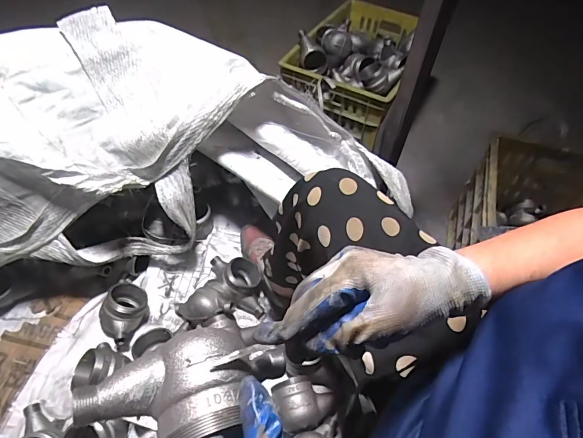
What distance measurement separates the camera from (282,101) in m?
0.769

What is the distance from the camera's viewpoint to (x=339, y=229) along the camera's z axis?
48.1 cm

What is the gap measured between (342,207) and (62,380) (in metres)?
0.647

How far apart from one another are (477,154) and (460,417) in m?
1.361

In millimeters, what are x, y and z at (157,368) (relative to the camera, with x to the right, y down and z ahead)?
(-97, 108, 276)

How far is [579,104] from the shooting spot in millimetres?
1742

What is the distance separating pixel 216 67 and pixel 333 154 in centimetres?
31.3

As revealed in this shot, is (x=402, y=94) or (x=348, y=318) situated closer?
(x=348, y=318)

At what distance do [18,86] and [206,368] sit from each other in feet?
2.059

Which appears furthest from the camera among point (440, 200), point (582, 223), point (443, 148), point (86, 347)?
point (443, 148)

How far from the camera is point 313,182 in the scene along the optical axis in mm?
515

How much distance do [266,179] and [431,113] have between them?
92.8 cm

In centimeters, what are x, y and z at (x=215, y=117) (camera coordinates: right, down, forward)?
(-14.5, -19.2, 72.2)

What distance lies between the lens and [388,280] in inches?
10.64

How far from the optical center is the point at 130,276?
866 mm

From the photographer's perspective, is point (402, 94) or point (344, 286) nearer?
point (344, 286)

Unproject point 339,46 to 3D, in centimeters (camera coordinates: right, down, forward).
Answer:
(14.5, -51.7, 114.2)

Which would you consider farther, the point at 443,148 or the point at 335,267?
the point at 443,148

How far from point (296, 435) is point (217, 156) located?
0.568 meters

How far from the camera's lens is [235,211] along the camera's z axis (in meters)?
1.009

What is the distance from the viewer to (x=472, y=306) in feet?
0.934

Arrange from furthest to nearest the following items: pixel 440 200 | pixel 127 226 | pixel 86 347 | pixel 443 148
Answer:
pixel 443 148 > pixel 440 200 > pixel 127 226 > pixel 86 347

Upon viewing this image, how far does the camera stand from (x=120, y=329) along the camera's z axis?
0.742 m
